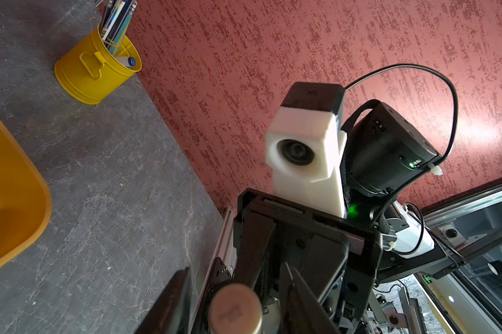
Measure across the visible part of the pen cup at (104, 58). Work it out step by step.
True span: about 14.7 cm
Endpoints: (65, 90), (129, 40)
Span in pixels = sqrt((129 - 65)^2 + (90 - 40)^2) = 81 px
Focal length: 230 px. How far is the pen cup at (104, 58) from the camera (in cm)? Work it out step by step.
Depth = focal length * true span / span in pixels = 230 * 14.7 / 81 = 41.7 cm
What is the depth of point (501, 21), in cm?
55.1
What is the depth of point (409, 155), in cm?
17.8
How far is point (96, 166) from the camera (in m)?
0.398
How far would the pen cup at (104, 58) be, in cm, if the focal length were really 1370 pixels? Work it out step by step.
Depth = focal length * true span / span in pixels = 1370 * 14.7 / 81 = 248.6 cm
